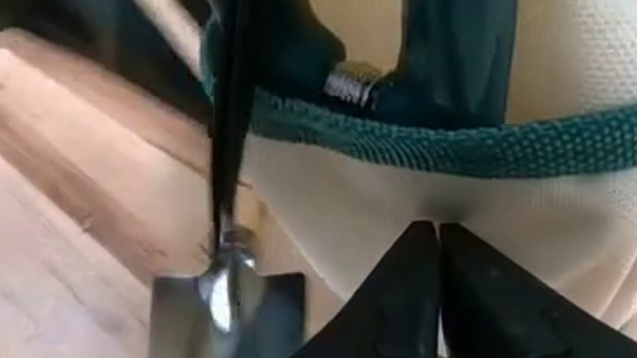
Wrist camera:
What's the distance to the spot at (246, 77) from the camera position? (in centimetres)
The depth of the spot at (246, 77) is 10 cm.

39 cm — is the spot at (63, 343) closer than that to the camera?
Yes.

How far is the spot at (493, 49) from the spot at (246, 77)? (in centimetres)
The 3D distance between the spot at (493, 49) and the spot at (246, 77) comes to 4 cm.

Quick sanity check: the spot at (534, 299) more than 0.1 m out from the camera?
No.

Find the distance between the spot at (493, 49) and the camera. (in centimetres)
The spot at (493, 49) has a depth from the camera of 8 cm.

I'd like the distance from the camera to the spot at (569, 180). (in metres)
Relative to the camera, the spot at (569, 180) sits at a depth of 0.09 m.

